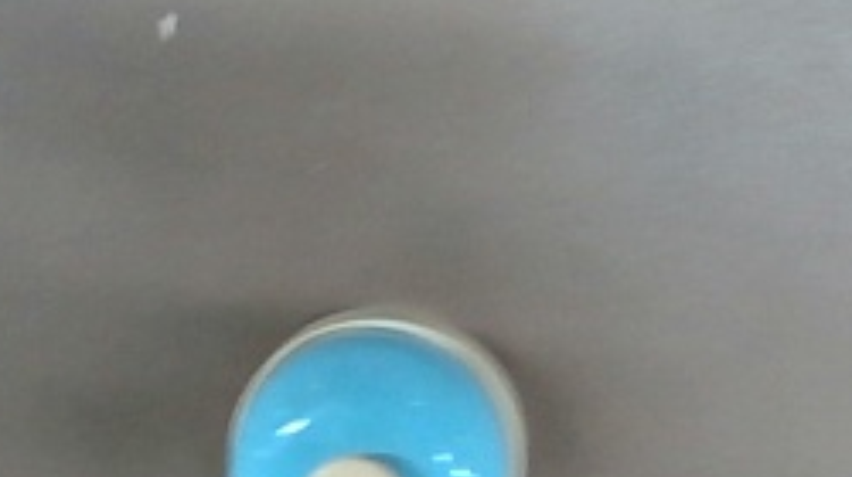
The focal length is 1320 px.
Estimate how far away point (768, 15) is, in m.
0.286
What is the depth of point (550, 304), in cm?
29.3
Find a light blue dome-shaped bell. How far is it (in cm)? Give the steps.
Pixel: (376, 437)
Edge pixels: (230, 461), (526, 461)
Span in the image = 526 - 230 = 296 px
True span ≈ 6.1 cm
Depth = focal length * true span / span in the image = 1320 * 6.1 / 296 = 27.2 cm
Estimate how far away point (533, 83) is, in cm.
29.0
